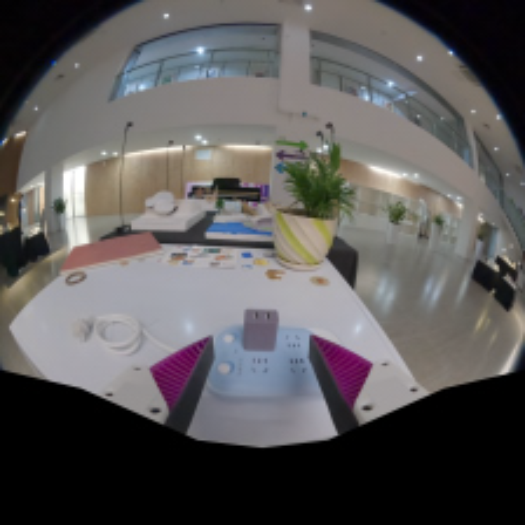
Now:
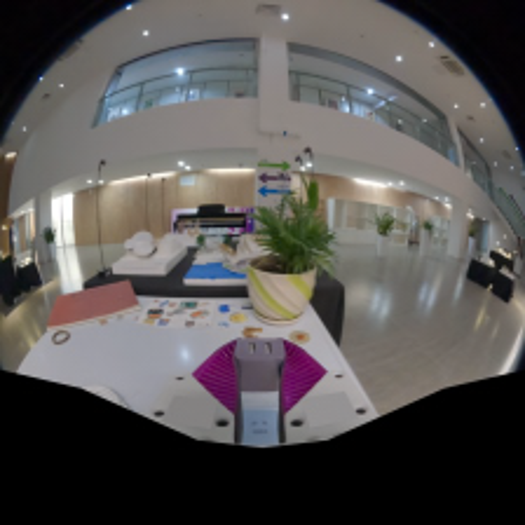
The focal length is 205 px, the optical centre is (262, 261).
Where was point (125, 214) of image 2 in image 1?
[138, 185]
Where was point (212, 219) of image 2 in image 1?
[227, 191]
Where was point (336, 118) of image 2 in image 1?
[355, 104]
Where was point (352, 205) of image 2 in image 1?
[366, 190]
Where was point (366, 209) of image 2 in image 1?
[380, 197]
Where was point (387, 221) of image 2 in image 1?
[399, 210]
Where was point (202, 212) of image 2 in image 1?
[217, 184]
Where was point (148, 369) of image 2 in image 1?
[172, 297]
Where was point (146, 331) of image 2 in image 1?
[169, 270]
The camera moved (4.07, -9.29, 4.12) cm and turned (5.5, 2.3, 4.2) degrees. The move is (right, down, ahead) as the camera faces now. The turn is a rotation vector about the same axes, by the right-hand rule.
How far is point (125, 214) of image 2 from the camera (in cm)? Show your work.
Match in image 1: (138, 185)
Lens distortion: too large to triangulate
Depth by eye ≈ 487.4 cm
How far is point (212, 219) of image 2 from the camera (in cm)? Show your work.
Match in image 1: (227, 191)
Lens distortion: small
With the camera's turn undone = (227, 191) rotated by (-5.5, -2.3, -4.2) degrees = (215, 215)
Shift in y = 215 − 219 = -4 px, too small to triangulate
Depth by eye ≈ 356.6 cm
